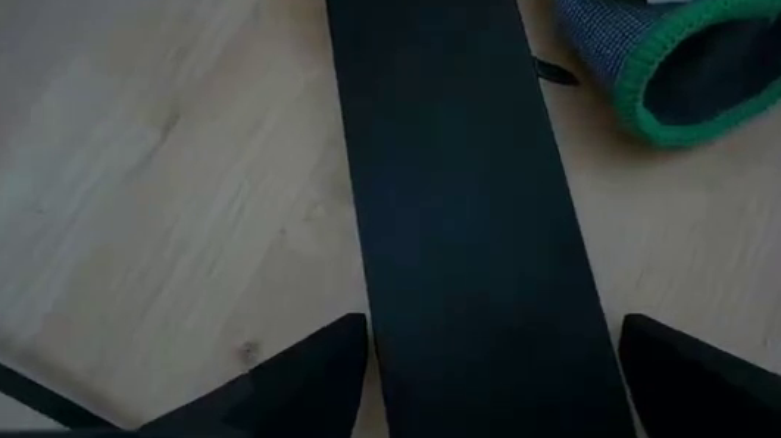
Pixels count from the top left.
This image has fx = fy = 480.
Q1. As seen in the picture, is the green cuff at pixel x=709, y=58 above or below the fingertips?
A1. Above

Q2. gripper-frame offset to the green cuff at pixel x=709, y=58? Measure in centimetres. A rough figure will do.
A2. 6 to the right, 6 up and 3 forward

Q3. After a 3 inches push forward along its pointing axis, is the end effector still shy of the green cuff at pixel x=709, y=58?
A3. No

